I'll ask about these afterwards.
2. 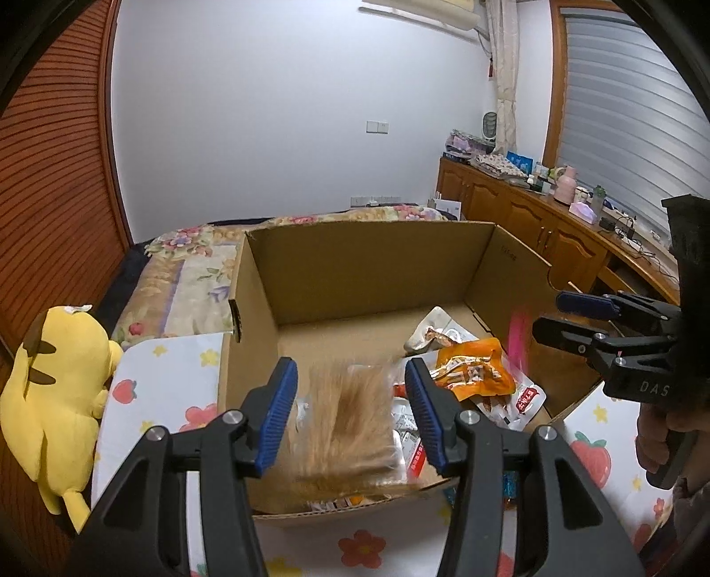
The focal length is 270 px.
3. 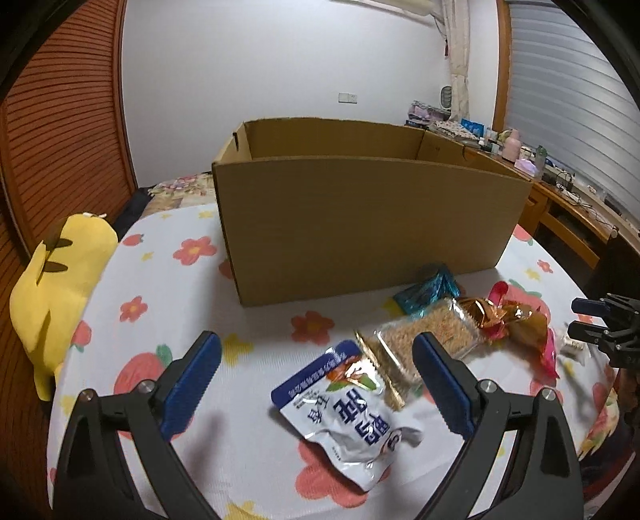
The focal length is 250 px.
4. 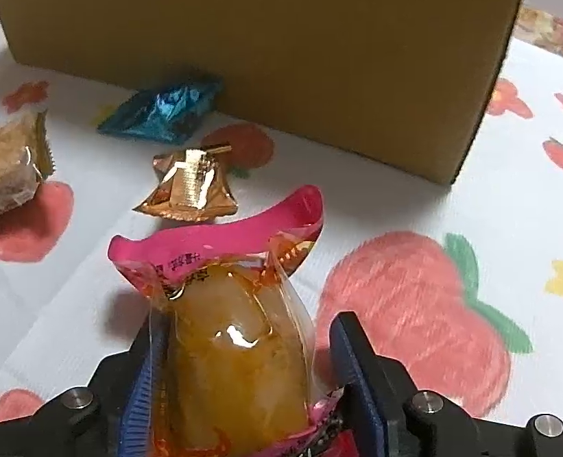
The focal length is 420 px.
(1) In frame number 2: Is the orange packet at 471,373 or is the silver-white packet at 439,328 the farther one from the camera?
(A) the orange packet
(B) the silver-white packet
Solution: B
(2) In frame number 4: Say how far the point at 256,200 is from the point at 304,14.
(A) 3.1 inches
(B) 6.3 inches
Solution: A
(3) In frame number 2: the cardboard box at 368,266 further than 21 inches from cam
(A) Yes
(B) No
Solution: B
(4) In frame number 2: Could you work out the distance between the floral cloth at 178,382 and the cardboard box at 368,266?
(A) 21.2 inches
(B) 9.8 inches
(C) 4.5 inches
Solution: B
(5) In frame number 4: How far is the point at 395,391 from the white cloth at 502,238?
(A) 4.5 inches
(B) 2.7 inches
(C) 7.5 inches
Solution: A
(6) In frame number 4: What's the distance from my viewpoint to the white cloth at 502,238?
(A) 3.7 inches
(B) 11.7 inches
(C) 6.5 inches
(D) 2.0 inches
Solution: C
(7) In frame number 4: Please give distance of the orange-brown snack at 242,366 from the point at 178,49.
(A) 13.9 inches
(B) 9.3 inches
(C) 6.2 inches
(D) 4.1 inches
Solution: C
